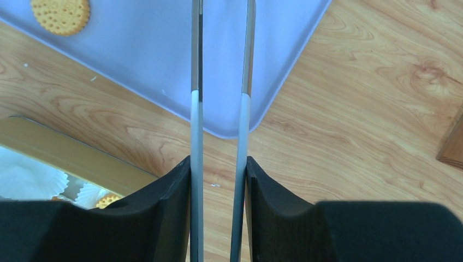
Q: If someone accidentally deleted half the image and the white paper liner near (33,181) survived, which half went, left or right? Answer in JSON.
A: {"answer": "right"}
Q: Turn this picture through a full turn: is the white paper liner then on the right or left of it? Answer in JSON.
A: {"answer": "left"}
